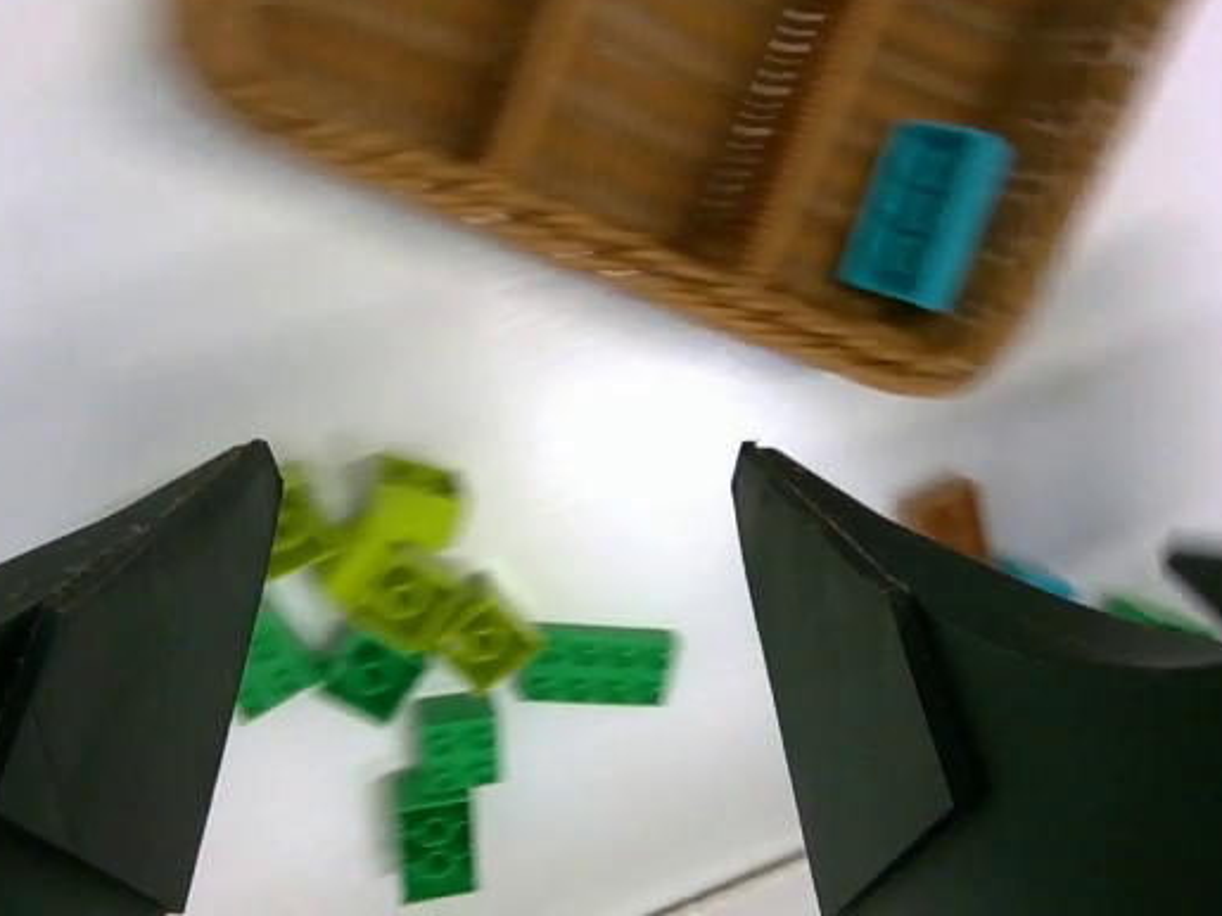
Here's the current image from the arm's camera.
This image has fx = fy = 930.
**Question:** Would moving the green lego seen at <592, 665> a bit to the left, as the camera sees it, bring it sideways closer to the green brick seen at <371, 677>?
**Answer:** Yes

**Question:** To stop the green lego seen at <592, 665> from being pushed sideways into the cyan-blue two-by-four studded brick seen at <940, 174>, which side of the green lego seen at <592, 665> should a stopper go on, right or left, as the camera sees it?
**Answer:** Right

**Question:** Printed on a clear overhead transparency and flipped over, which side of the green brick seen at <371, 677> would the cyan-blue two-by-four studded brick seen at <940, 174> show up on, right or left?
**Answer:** Left

